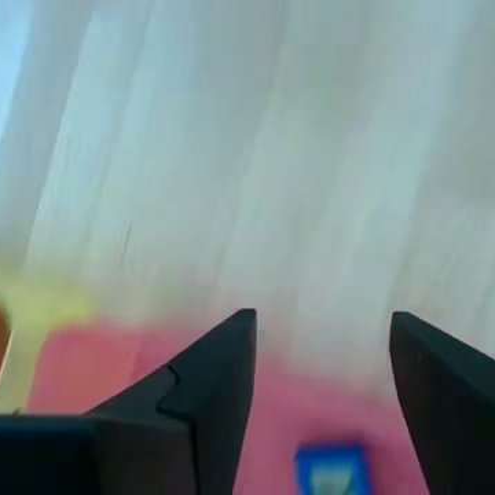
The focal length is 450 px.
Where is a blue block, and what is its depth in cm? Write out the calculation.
Pixel: (329, 466)
Edges: (296, 470), (367, 470)
Size in pixels = 367 - 296 = 71 px
Actual size ≈ 3.5 cm
Distance from the camera = focal length * actual size / size in pixels = 450 * 3.5 / 71 = 22.2 cm
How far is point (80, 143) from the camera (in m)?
0.290
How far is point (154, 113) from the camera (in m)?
0.276
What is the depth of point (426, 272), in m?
0.226
